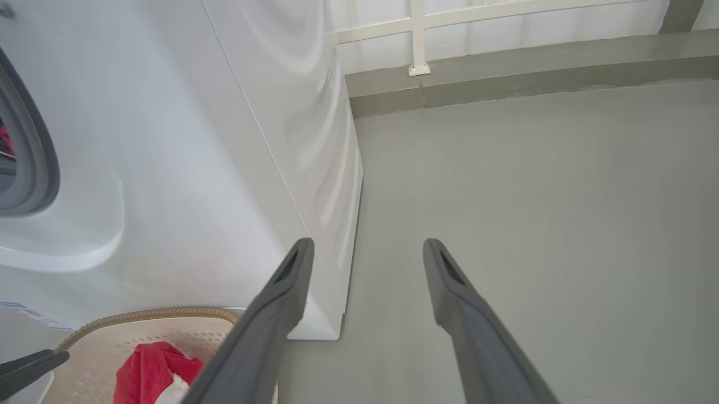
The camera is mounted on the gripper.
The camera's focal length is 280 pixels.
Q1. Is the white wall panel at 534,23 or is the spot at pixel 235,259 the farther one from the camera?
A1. the white wall panel at 534,23

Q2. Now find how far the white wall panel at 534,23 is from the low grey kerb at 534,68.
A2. 22.2 cm

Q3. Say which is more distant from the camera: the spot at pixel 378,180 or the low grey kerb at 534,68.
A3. the low grey kerb at 534,68

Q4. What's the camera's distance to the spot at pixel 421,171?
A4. 65.0 cm

